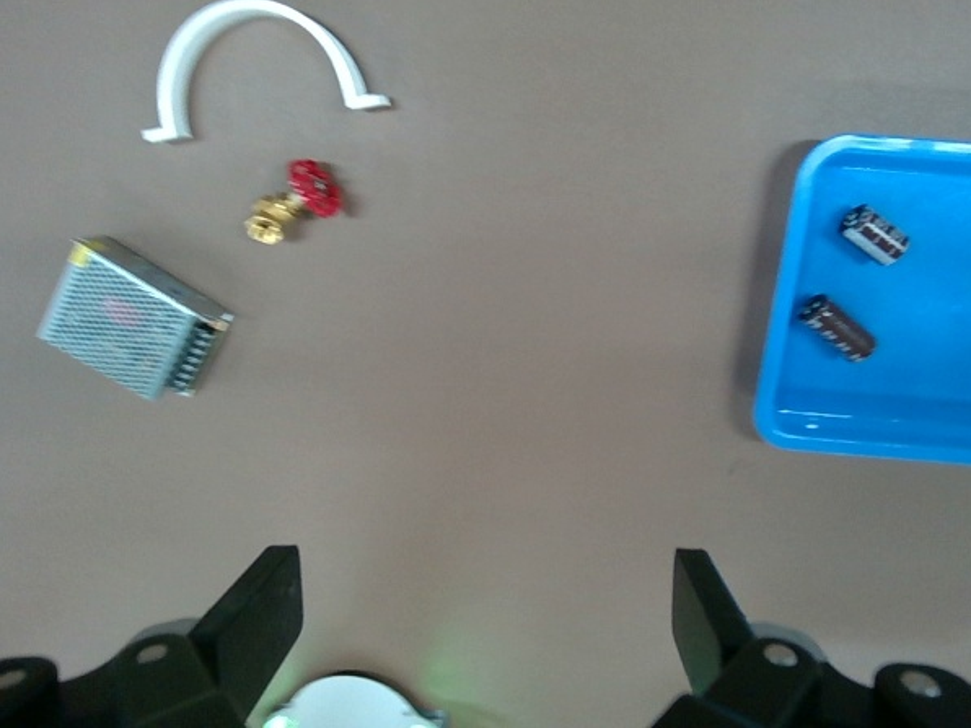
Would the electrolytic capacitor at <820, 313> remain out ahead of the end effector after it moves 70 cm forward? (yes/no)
No.

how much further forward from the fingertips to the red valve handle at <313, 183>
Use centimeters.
35.1

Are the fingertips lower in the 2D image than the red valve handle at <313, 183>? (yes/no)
Yes.

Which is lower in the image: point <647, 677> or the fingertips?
Point <647, 677>.

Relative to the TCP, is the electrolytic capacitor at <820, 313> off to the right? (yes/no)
Yes.

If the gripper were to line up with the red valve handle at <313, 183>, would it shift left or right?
left

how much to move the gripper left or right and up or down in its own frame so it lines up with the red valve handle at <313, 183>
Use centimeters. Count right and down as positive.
-16.0, -16.0

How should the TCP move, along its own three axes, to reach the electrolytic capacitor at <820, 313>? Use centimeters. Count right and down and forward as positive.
25.1, -5.6, 35.9

